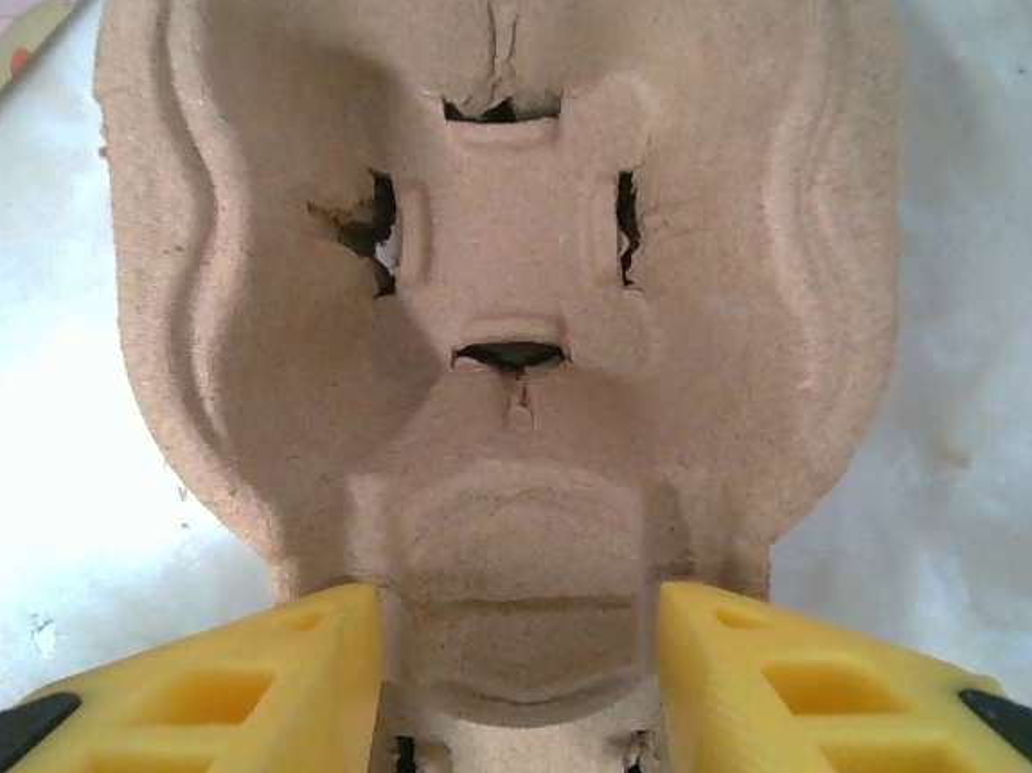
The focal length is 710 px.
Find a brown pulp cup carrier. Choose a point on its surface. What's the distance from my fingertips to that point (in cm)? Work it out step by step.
Where the fingertips would meet: at (521, 618), depth ≈ 9.3 cm
Brown pulp cup carrier: at (482, 272), depth ≈ 12.9 cm
Forward = object depth - fingertip depth = 12.9 - 9.3 = 3.6 cm
Right of the fingertips ≈ -0.7 cm
Down from the fingertips ≈ -5.0 cm
Straight-line distance = √(forward² + right² + down²) = √(3.6² + (-0.7)² + (-5.0)²) = 6.2 cm
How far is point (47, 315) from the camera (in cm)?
17.0
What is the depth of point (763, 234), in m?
0.099
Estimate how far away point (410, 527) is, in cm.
9.0
